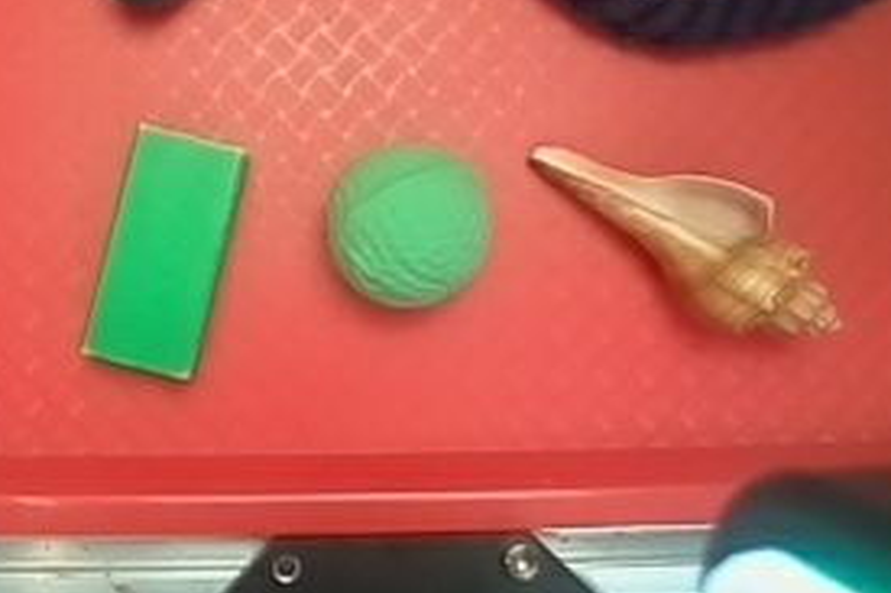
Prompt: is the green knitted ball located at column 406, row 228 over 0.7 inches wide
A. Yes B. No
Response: A

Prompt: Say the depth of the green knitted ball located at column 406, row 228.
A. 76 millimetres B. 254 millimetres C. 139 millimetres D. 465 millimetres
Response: B

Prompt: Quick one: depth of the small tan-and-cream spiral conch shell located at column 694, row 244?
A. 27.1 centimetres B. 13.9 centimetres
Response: A

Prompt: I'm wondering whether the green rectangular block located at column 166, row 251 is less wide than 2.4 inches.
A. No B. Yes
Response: B

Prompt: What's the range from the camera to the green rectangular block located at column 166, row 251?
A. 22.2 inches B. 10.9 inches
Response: B

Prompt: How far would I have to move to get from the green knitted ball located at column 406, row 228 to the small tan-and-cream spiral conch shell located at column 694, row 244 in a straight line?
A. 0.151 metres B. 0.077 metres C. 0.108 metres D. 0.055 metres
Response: B

